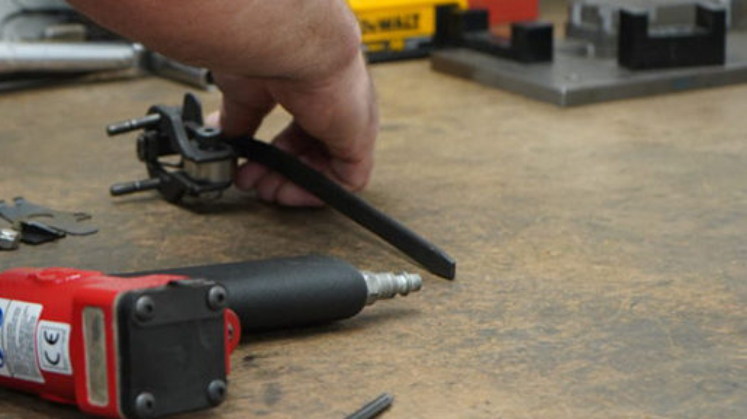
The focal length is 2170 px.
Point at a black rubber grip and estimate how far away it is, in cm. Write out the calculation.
Location: (283, 290)
Opposite edges: (129, 273), (367, 293)
Apparent size = sqrt((367 - 129)^2 + (293 - 273)^2) = 239 px
True size ≈ 11.0 cm
Distance from the camera = focal length * true size / apparent size = 2170 * 11.0 / 239 = 99.9 cm
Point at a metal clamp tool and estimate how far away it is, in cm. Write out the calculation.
Location: (221, 164)
Opposite edges: (108, 126), (453, 260)
Apparent size = sqrt((453 - 108)^2 + (260 - 126)^2) = 370 px
True size ≈ 21.1 cm
Distance from the camera = focal length * true size / apparent size = 2170 * 21.1 / 370 = 123.7 cm
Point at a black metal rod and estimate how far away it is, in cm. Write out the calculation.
Location: (350, 205)
Opposite edges: (240, 138), (454, 271)
Apparent size = sqrt((454 - 240)^2 + (271 - 138)^2) = 252 px
True size ≈ 13.6 cm
Distance from the camera = focal length * true size / apparent size = 2170 * 13.6 / 252 = 117.1 cm
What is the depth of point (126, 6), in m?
0.999
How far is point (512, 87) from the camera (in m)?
1.508
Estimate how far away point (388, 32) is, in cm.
166.4
